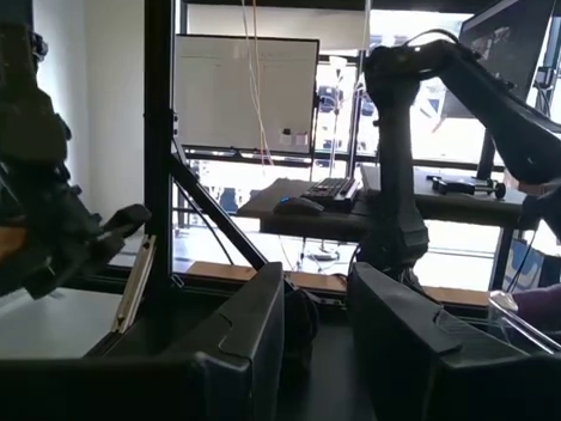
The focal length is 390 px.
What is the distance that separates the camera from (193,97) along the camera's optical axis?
10.766 ft

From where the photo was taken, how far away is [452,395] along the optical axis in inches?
2.10

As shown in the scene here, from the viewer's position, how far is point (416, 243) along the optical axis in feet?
1.854

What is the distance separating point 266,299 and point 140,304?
563 millimetres

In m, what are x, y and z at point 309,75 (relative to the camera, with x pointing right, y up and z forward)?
(0.225, 1.052, 3.029)

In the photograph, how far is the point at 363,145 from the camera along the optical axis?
3304 mm

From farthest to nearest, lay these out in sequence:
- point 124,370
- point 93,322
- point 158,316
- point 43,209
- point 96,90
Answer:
1. point 96,90
2. point 93,322
3. point 158,316
4. point 43,209
5. point 124,370

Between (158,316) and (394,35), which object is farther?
(394,35)

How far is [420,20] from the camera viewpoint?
3081 millimetres

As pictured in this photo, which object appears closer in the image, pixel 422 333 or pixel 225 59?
pixel 422 333

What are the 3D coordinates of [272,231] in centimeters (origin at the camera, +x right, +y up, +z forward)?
(-2.1, -5.2, 97.1)

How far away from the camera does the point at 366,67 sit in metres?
0.572

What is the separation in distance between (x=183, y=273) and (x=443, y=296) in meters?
0.451

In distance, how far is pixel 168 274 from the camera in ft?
1.995

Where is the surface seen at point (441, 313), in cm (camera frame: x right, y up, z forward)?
(3.1, -2.0, 7.3)

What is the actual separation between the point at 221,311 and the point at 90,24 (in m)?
3.499

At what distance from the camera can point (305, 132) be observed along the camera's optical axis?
3138 millimetres

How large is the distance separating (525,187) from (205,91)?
3116mm

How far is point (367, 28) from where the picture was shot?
3096mm

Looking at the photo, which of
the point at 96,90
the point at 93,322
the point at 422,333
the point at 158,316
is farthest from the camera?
the point at 96,90

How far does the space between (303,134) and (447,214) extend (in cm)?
230.7

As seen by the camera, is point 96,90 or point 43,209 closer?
point 43,209

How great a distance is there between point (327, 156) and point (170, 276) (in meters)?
2.810
